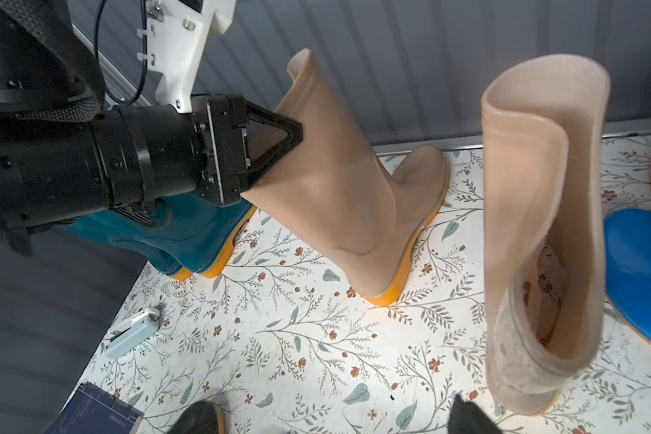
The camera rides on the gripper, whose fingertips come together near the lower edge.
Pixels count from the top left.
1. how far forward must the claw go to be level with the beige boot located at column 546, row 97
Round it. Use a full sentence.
The approach depth from the fingertips to the beige boot located at column 546, row 97 is about 5 inches.
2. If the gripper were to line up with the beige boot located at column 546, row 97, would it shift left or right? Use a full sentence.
To reach the beige boot located at column 546, row 97, the hand has to go right.
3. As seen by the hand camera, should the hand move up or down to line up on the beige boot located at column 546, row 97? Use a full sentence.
For the jaws to point directly at the beige boot located at column 546, row 97, the camera frame direction is up.
